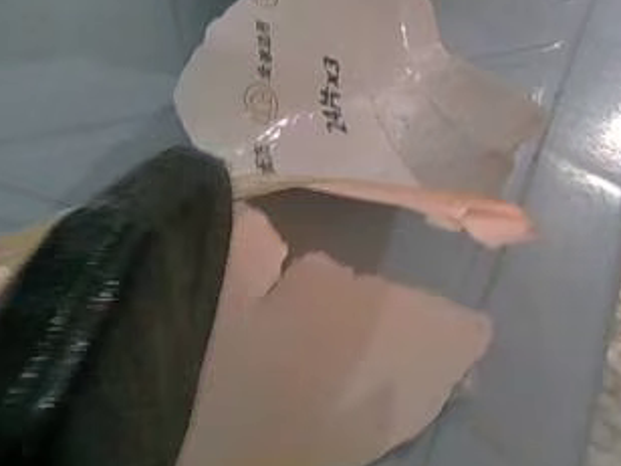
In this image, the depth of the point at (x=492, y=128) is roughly 0.19 m.
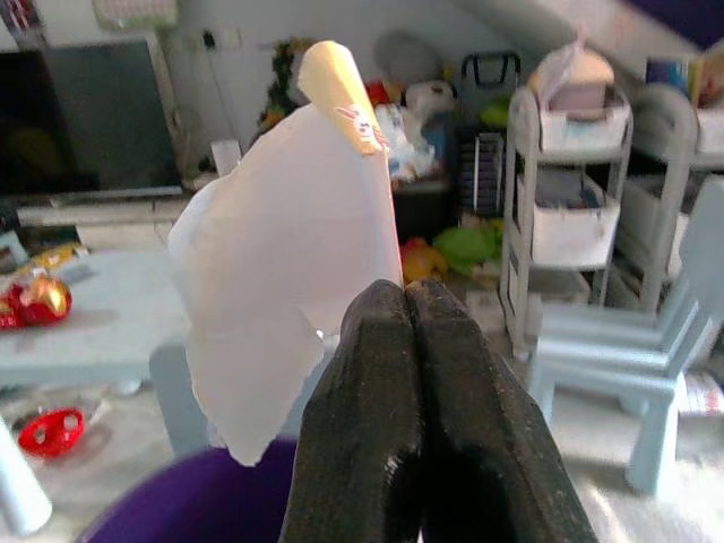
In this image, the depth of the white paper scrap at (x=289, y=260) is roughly 0.15 m.
